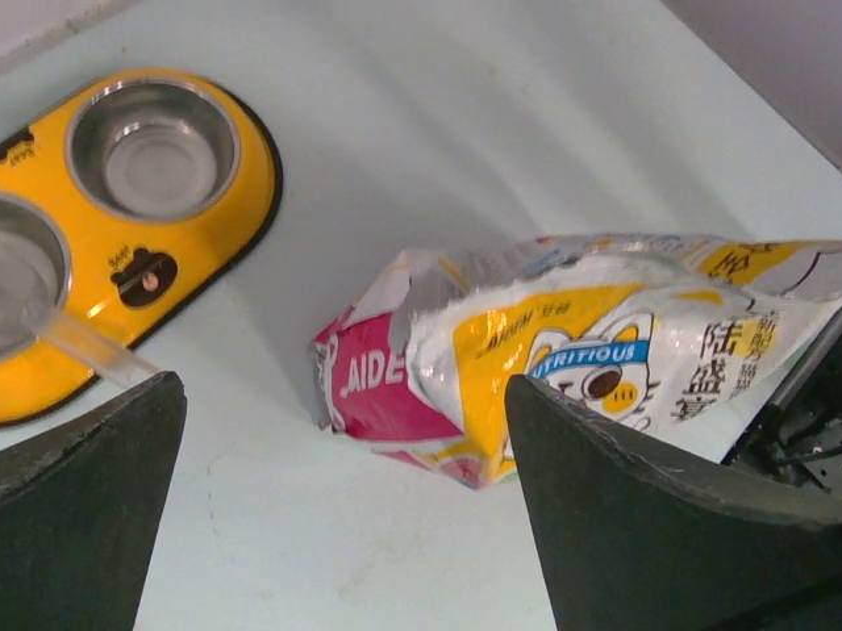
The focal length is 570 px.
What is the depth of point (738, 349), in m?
0.336
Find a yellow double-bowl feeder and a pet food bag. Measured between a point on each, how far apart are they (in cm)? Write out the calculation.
Yellow double-bowl feeder: at (124, 193), depth ≈ 49.3 cm
Pet food bag: at (651, 321), depth ≈ 31.1 cm
Offset across the image ≈ 38.0 cm
Depth offset = 49.3 - 31.1 = 18.2 cm
Distance = √(offset across the image² + depth offset²) = √(38.0² + 18.2²) = 42.1 cm
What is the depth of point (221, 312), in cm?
48.5
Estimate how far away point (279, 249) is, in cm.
51.0
